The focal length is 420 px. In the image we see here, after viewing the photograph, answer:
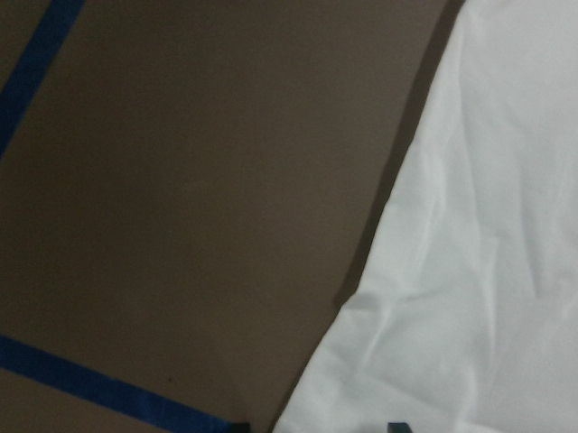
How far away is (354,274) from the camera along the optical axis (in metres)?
0.160

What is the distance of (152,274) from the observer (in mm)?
149

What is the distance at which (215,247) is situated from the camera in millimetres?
153

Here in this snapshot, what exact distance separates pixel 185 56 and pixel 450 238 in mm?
122

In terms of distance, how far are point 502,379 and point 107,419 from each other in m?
0.150

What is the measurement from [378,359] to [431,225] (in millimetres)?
56

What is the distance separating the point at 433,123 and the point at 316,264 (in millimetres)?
73

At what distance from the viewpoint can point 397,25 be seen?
0.167m

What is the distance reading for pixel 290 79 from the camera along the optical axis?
0.525 feet

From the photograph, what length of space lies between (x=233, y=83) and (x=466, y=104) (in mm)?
93

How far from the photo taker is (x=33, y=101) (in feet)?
0.478

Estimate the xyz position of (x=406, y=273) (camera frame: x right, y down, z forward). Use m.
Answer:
(0.045, 0.021, 0.162)

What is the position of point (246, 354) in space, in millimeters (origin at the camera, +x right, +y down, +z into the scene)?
(-16, 49, 153)

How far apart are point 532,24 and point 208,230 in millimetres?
159

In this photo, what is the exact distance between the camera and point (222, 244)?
0.153 m

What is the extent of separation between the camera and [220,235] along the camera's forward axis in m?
0.153

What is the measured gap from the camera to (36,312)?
143mm

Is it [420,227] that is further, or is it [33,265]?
[420,227]

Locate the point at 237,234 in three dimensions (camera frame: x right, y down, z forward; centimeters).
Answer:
(-1.9, 0.6, 15.4)
